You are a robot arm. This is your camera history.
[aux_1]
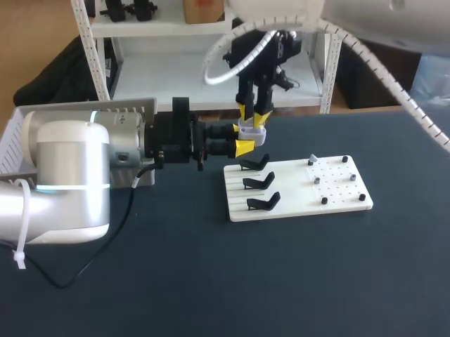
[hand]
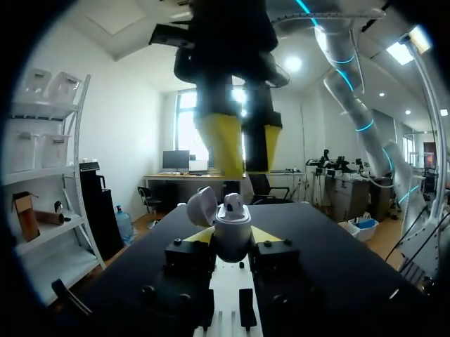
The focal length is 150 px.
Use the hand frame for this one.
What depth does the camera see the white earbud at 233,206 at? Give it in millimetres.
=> It's roughly 101 millimeters from the lens.
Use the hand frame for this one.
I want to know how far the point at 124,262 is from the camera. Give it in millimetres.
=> Estimated at 239 millimeters.
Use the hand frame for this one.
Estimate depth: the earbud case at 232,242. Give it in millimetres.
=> 94 millimeters or so.
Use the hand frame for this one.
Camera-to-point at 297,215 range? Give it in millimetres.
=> Approximately 554 millimeters.
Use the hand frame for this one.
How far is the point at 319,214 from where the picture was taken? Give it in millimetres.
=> 546 millimeters, roughly.
